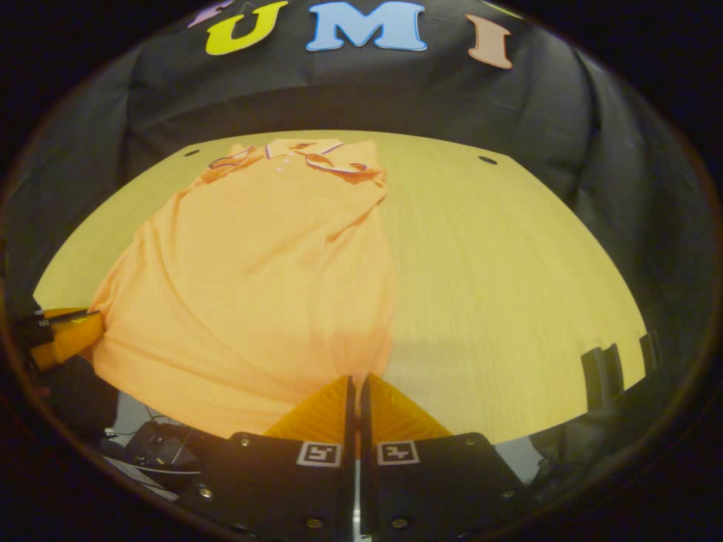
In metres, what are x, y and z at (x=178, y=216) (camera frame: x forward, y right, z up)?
(0.258, -0.259, 0.091)

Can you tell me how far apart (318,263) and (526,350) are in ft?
0.687

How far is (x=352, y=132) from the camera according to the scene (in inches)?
23.02

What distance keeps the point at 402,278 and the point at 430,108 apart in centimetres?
65.1

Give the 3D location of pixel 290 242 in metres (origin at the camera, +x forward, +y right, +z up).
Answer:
(0.233, -0.072, 0.034)

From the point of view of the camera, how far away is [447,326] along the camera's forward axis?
7.07 inches

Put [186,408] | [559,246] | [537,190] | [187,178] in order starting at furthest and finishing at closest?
1. [537,190]
2. [187,178]
3. [559,246]
4. [186,408]

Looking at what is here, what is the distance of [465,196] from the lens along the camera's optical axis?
1.097 feet

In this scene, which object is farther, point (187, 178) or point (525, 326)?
point (187, 178)

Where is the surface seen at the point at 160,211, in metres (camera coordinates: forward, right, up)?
(0.255, -0.304, 0.105)

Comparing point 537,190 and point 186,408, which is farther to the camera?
point 537,190

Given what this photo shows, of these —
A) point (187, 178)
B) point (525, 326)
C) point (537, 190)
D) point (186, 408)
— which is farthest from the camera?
point (537, 190)

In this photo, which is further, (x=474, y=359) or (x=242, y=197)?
(x=242, y=197)

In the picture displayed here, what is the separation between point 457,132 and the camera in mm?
574

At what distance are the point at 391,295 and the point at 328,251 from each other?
77 millimetres

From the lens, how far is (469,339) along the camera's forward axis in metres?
0.171

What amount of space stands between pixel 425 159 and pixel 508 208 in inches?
8.63

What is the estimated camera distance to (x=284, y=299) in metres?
0.188

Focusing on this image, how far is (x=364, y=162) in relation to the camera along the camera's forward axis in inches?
15.23

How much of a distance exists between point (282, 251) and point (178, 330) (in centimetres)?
13.1

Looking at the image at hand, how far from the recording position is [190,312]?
168mm

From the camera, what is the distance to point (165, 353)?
0.446 feet

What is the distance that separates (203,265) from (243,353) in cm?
12.0
